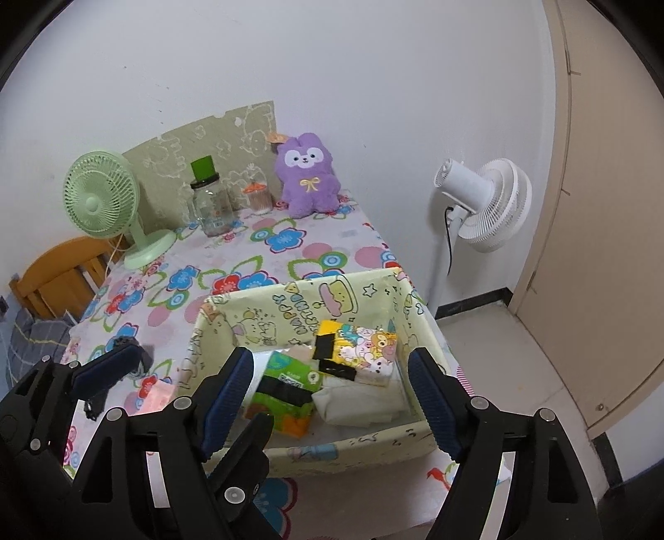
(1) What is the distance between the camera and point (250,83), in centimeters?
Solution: 45.9 cm.
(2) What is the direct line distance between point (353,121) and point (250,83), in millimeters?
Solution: 287 mm.
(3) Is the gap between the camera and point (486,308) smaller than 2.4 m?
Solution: Yes.
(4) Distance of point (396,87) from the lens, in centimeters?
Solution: 51.8 cm.
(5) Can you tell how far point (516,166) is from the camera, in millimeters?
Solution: 483 mm.
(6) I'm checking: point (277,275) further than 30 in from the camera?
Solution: No.
